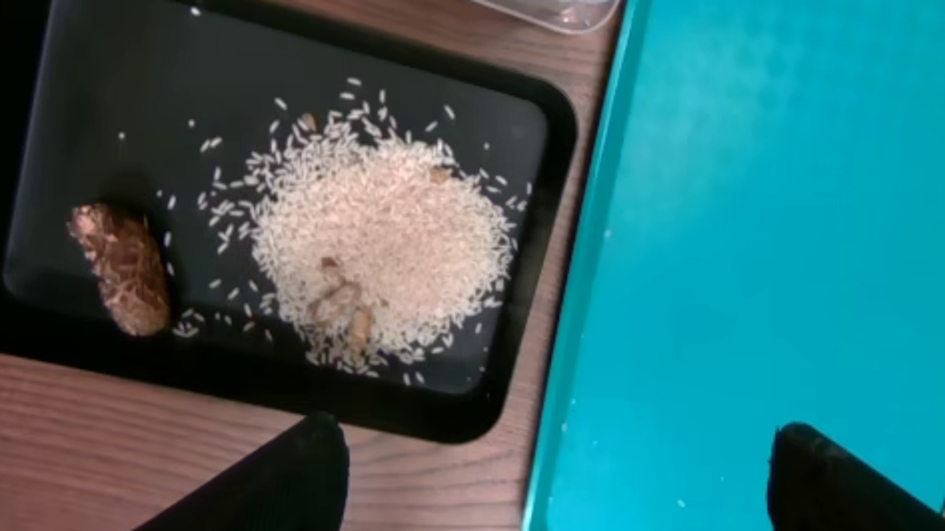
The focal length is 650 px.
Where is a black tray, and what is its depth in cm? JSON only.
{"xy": [108, 48], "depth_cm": 31.3}
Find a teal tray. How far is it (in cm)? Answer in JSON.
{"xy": [890, 56], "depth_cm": 36.2}
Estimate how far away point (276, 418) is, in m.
0.351
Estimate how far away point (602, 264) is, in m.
0.359
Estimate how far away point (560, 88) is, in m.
0.344
